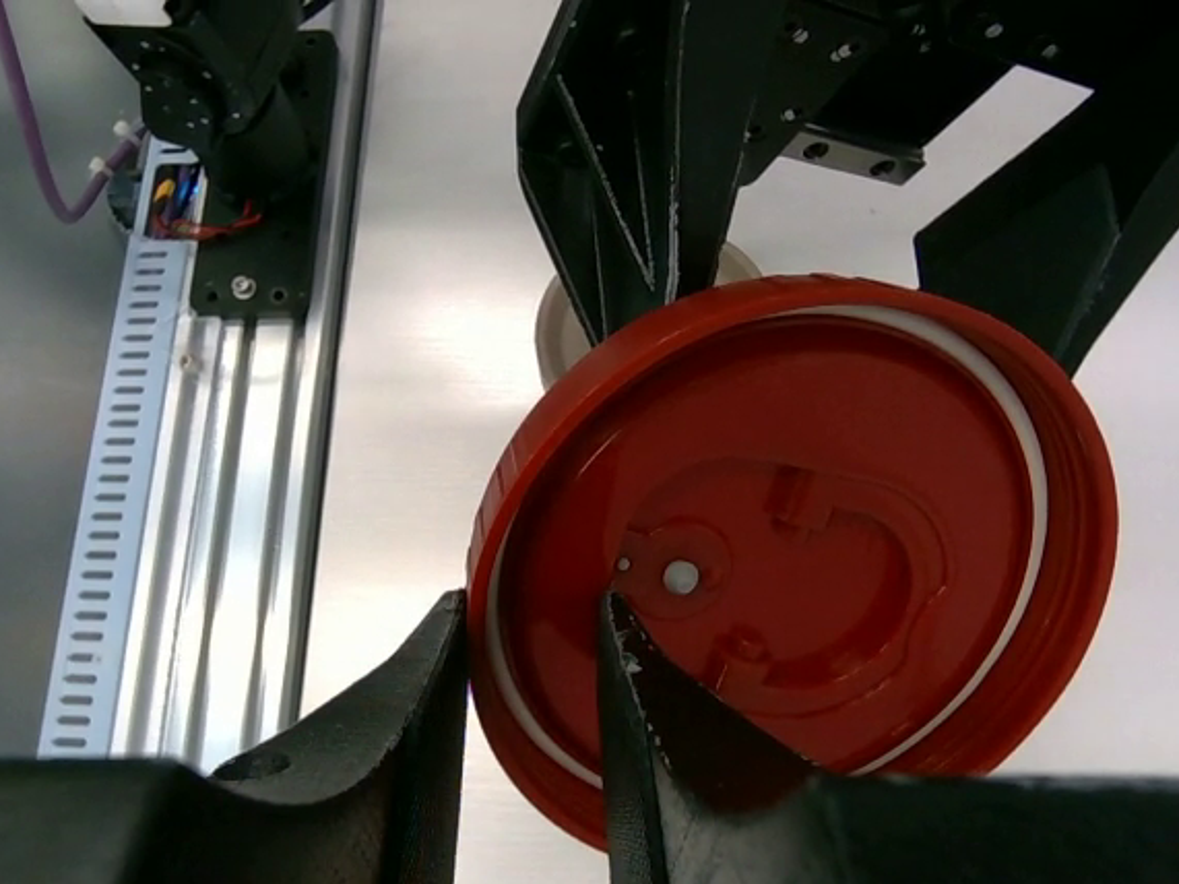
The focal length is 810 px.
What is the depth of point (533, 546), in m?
0.14
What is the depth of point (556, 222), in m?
0.17
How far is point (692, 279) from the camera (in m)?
0.14
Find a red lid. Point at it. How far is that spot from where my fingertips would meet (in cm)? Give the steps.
Where the fingertips would meet: at (532, 613), depth ≈ 14.9 cm
Red lid: at (839, 484), depth ≈ 14.3 cm
Ahead = object depth - fingertip depth = 14.3 - 14.9 = -0.6 cm
Right of the fingertips ≈ 5.4 cm
Down from the fingertips ≈ -2.3 cm
Total distance = sqrt(ahead^2 + right^2 + down^2) = sqrt((-0.6)^2 + 5.4^2 + (-2.3)^2) = 5.9 cm
